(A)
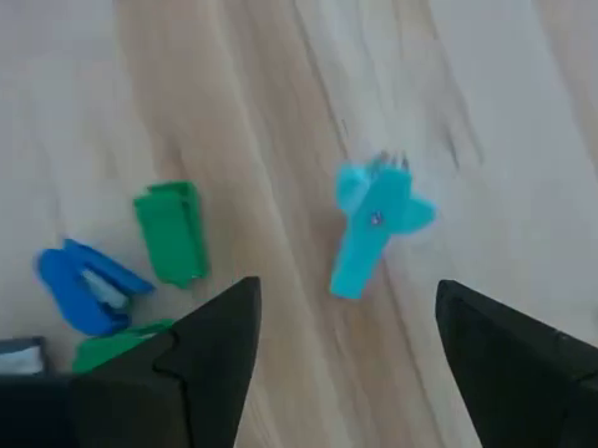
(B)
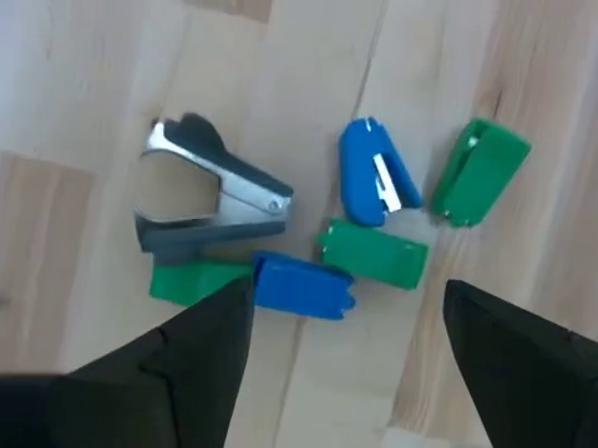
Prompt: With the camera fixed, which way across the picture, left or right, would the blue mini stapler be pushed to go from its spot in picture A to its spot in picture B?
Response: Right

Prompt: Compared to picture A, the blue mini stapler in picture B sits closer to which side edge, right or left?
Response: Right

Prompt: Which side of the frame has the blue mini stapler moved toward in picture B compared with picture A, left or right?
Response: Right

